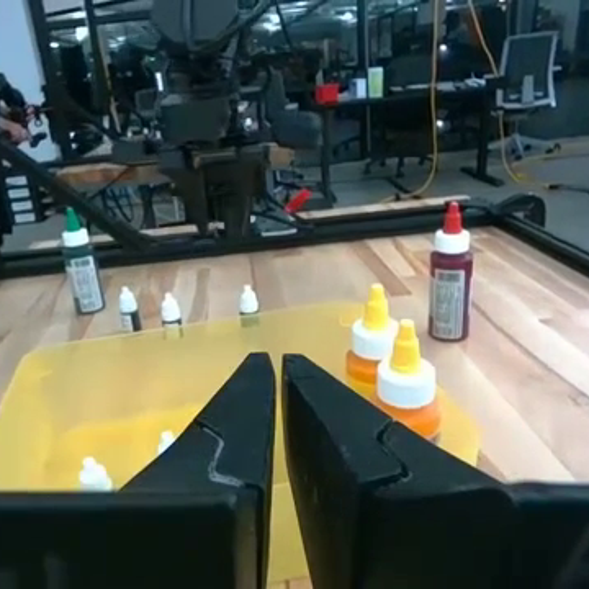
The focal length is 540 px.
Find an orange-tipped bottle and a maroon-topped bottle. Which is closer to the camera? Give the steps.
Orange-tipped bottle: at (406, 370), depth: about 25.1 cm
Maroon-topped bottle: at (450, 256), depth: about 44.4 cm
Comparison: 25.1 < 44.4
Answer: orange-tipped bottle
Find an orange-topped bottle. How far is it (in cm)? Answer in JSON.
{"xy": [373, 332], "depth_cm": 29.3}
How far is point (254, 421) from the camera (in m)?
0.075
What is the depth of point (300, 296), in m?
0.597
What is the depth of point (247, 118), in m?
0.443
